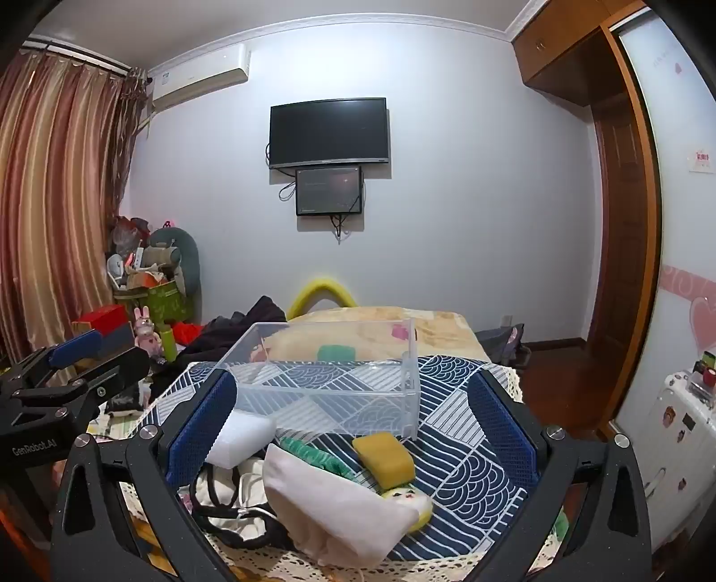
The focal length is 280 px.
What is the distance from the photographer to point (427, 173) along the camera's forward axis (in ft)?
4.981

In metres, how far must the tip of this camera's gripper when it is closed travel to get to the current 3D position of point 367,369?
0.295

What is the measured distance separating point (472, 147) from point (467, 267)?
30.84 inches

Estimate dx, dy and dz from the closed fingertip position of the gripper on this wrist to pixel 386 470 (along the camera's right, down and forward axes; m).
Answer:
(0.030, 0.113, 0.075)

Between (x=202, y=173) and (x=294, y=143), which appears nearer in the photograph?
(x=294, y=143)

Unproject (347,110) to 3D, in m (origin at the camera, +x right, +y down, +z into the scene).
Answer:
(-0.015, -1.116, 1.384)

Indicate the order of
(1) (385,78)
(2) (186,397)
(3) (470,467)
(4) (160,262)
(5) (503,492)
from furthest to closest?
1. (4) (160,262)
2. (1) (385,78)
3. (2) (186,397)
4. (3) (470,467)
5. (5) (503,492)

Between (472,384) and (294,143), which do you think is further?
(294,143)

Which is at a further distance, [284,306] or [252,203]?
[284,306]

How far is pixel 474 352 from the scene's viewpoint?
0.790 meters

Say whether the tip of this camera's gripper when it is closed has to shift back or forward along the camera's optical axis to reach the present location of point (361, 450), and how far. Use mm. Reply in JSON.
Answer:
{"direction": "forward", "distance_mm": 110}

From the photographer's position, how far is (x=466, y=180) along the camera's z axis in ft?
4.943

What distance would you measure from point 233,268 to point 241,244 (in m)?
0.175

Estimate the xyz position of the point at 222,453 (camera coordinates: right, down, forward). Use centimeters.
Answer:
(-11.0, 13.5, 19.4)

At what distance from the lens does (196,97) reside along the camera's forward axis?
143.4 cm

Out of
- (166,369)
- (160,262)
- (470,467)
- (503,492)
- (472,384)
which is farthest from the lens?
(160,262)

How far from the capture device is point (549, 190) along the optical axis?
1.455 metres

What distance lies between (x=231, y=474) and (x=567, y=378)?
1.999 m

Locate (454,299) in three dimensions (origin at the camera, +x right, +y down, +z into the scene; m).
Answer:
(0.684, 0.012, 1.720)

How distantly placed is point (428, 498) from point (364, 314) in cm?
83.3

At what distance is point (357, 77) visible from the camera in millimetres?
1369

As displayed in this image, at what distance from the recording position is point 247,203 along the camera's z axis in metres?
1.638

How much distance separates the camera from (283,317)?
1.052 m

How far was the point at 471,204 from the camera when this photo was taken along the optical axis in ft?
5.071

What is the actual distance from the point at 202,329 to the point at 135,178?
64.32 inches

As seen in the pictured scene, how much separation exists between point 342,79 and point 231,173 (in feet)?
3.154

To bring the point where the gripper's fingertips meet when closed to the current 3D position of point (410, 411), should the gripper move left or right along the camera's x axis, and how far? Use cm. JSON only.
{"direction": "right", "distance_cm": 6.0}
